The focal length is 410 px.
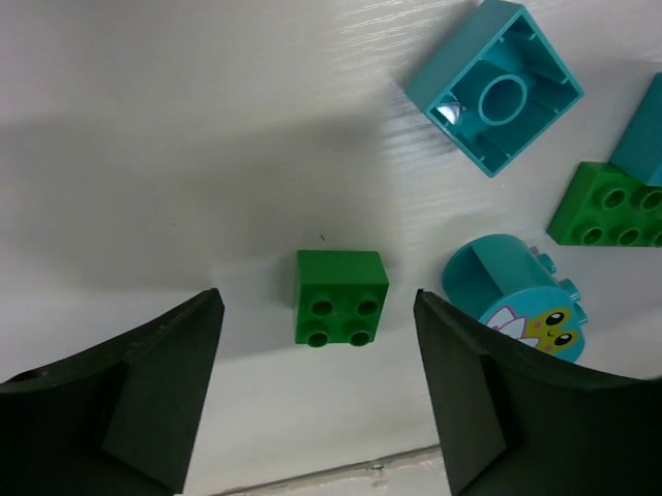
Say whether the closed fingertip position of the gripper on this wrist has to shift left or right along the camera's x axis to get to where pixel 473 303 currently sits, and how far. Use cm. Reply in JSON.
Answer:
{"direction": "right", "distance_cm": 5.7}

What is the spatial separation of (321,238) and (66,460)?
0.329 feet

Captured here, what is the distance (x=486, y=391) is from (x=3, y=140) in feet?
0.466

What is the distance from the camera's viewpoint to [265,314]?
0.168 meters

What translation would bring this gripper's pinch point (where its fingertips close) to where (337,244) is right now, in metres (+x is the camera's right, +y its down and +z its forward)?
(0.008, -0.020, 0.003)

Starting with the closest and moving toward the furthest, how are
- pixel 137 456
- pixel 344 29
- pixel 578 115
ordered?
pixel 137 456 < pixel 344 29 < pixel 578 115

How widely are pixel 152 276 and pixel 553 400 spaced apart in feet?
0.443

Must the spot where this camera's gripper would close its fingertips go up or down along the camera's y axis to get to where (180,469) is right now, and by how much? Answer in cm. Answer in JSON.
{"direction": "down", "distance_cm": 4.2}

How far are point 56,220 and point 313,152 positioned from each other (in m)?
0.087

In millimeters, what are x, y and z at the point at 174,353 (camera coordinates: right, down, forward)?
(-42, 28, 105)

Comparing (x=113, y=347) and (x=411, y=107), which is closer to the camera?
(x=113, y=347)

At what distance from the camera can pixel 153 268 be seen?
14.7cm

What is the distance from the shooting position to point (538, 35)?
9.5cm

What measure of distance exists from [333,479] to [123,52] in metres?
0.251

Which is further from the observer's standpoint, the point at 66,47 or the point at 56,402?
the point at 66,47

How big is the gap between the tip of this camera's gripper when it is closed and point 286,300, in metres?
0.021

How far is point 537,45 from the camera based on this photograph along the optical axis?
0.098 meters

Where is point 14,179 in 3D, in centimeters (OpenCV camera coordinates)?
(-9.6, -2.1, 12.1)

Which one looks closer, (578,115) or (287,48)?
(287,48)

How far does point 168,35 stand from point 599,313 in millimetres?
218

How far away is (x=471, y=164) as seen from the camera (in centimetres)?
14.0

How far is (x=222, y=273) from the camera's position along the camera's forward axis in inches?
6.00

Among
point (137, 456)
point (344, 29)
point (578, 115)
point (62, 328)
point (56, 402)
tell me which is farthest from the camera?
point (62, 328)

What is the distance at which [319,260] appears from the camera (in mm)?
147

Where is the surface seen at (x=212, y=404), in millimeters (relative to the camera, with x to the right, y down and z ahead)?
(-61, 78, 200)

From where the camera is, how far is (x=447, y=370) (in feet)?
0.361

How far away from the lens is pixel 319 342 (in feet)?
0.500
